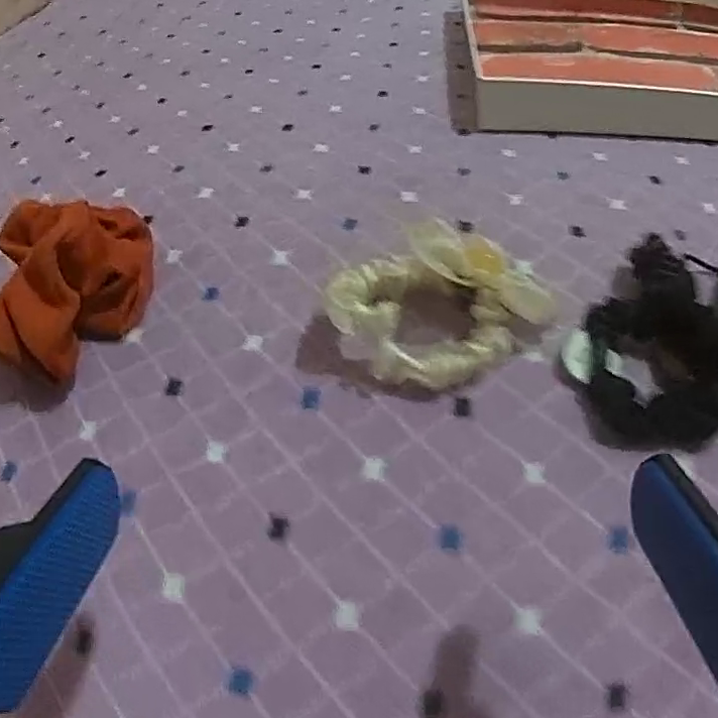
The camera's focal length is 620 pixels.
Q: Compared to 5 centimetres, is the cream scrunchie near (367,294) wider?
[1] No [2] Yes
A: [2] Yes
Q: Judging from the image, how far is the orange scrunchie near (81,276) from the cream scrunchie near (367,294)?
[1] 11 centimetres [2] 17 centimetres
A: [1] 11 centimetres
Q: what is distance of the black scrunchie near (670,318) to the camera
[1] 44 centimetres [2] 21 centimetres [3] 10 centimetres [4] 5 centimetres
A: [2] 21 centimetres
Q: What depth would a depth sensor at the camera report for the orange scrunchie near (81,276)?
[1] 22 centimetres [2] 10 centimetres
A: [1] 22 centimetres
